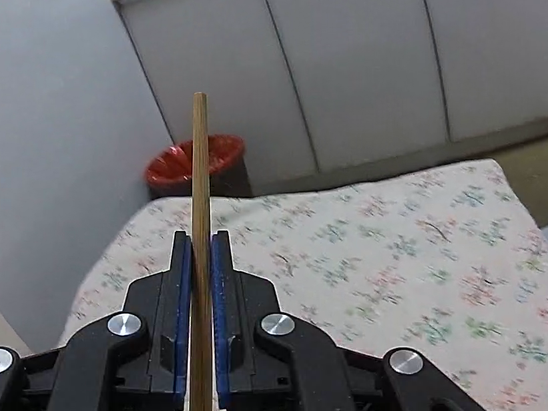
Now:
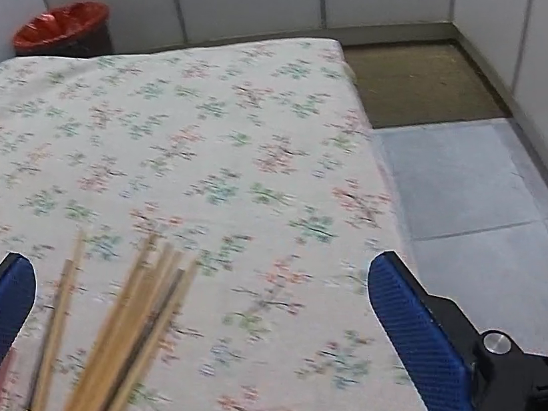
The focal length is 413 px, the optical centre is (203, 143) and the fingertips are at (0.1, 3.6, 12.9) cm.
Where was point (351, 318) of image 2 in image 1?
out of view
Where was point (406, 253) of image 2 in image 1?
out of view
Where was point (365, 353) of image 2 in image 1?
out of view
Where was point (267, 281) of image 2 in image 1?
[500, 409]
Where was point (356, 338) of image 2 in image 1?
out of view
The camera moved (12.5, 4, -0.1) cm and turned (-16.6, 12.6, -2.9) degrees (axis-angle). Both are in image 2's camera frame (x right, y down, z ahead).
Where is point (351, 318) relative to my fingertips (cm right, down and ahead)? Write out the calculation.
Same point in image 1: out of view, so can't triangulate
Estimated depth: about 27.7 cm
Right of the camera: about 11.1 cm
Down from the camera: about 13.2 cm
Offset = (right, down, depth) - fingertips = (11.1, 13.2, 27.7) - (0.1, 3.6, 12.9) = (11.0, 9.6, 14.8) cm
Would the fingertips close on that exact spot? no
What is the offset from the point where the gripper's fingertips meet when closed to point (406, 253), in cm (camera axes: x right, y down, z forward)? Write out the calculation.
Same point in image 1: out of view, so can't triangulate
Estimated depth: about 30.9 cm
Right of the camera: about 17.1 cm
Down from the camera: about 9.2 cm
Offset = (right, down, depth) - fingertips = (17.1, 9.2, 30.9) - (0.1, 3.6, 12.9) = (17.0, 5.6, 18.0) cm
Would the fingertips close on that exact spot? no
